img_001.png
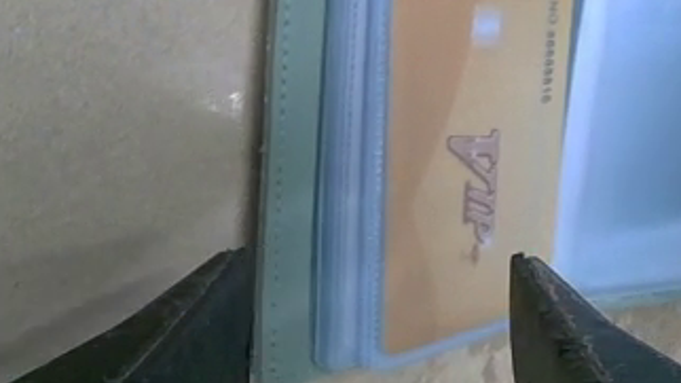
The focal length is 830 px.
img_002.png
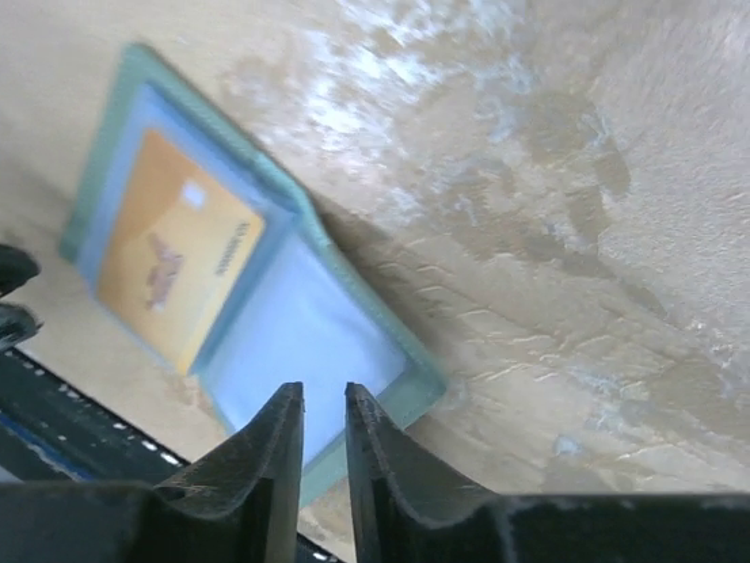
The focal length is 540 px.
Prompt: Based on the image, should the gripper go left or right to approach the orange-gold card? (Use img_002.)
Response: Left

